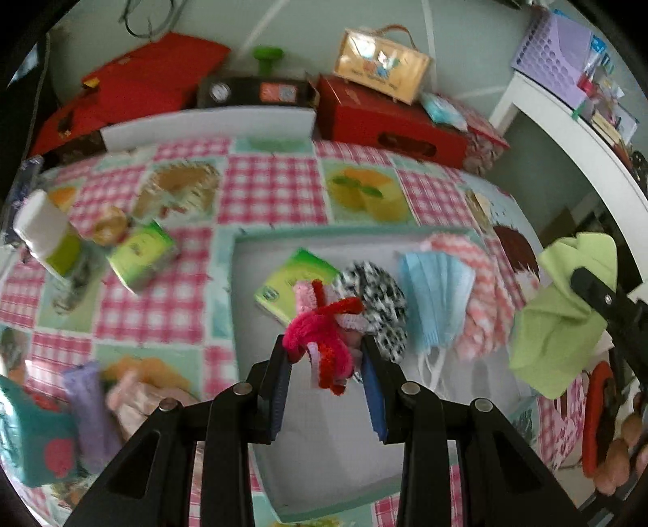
By my estimate, the surface at (197, 91) is 0.29 metres from the camera.
In the real scene, the surface at (299, 436) and the surface at (332, 96) are separated by 0.54 metres, point to point.
The range from the camera to the surface at (332, 96) is 0.40 metres.
The surface at (299, 436) sits 0.16 metres from the camera.
The distance between the camera and the surface at (456, 193) comes out to 0.37 metres.
From the viewpoint of this photo, the surface at (327, 413) is 0.18 metres away.
Relative to the camera, the surface at (252, 335) sits at a depth of 0.20 metres.
The surface at (416, 296) has a depth from the camera of 0.21 metres.
